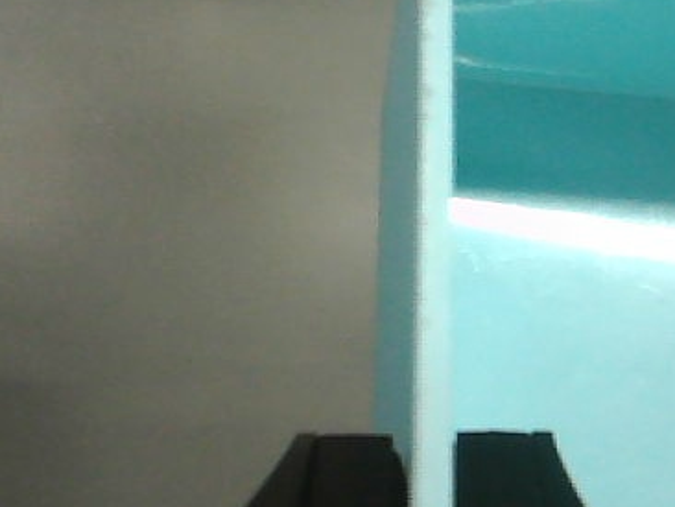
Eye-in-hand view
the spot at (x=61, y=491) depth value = 1.21 metres
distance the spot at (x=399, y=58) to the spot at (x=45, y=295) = 1.38 metres
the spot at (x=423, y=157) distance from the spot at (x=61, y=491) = 1.20 metres
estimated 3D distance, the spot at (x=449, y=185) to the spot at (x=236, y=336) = 1.35 metres
